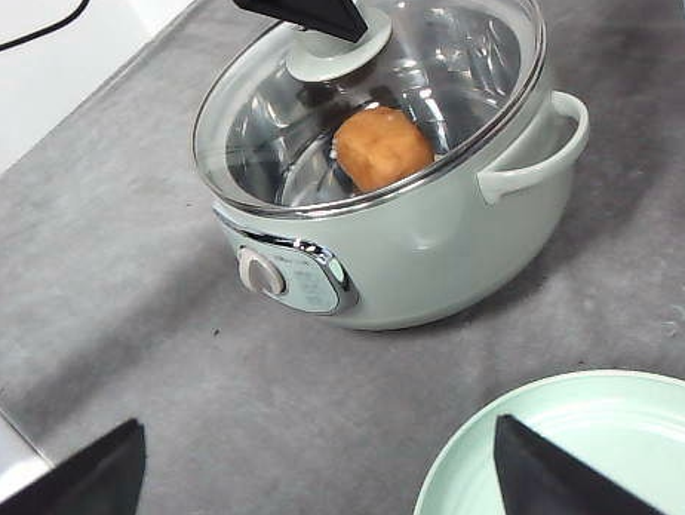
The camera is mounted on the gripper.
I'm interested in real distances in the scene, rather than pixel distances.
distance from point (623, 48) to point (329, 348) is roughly 35.7 cm
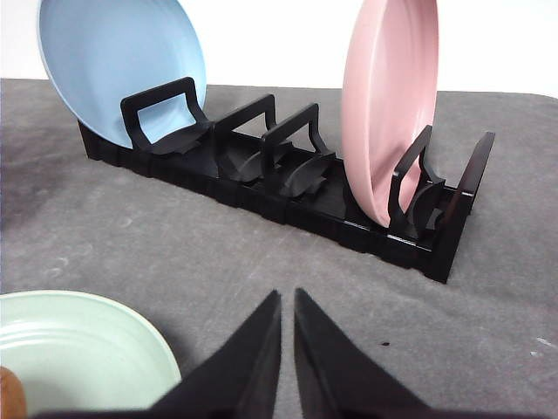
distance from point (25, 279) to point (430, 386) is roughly 28.6 cm
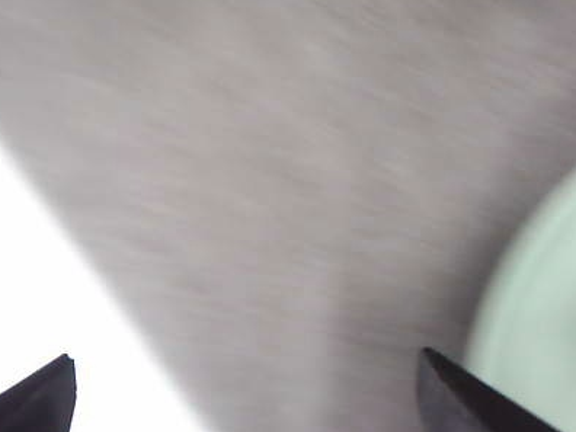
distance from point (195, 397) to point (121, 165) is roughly 9.5 cm
